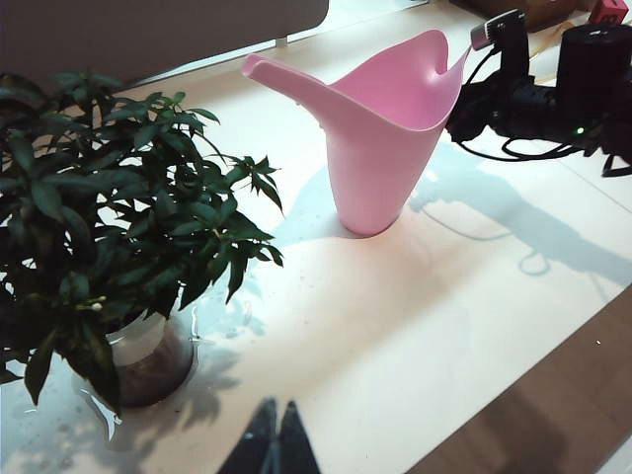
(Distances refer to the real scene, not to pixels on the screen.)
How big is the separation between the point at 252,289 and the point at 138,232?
1.011ft

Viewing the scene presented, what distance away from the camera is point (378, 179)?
1.582 ft

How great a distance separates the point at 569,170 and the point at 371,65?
15.44 inches

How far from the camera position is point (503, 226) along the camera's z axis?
621 mm

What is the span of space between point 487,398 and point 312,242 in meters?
0.271

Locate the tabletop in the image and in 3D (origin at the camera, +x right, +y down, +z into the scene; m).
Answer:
(415, 335), at (0.103, 0.110, 0.510)

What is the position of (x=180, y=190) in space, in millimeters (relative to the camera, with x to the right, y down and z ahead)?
(-81, -27, 253)

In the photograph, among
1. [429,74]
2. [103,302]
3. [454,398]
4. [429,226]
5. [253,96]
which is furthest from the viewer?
[253,96]

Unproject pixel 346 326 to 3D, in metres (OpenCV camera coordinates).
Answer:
(0.025, 0.101, 0.512)

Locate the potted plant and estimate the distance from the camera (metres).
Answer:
(110, 247), 0.215 metres

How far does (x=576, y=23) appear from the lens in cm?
101.5

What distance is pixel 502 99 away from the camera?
500 millimetres

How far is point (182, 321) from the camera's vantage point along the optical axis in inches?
19.40

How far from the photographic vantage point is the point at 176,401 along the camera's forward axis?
450 mm

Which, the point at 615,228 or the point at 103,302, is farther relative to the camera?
the point at 615,228

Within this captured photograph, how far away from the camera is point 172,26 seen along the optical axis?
71.5cm

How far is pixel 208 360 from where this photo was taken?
1.567 ft

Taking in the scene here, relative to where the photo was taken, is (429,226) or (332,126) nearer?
(332,126)

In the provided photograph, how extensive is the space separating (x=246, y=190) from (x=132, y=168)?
39.2 cm
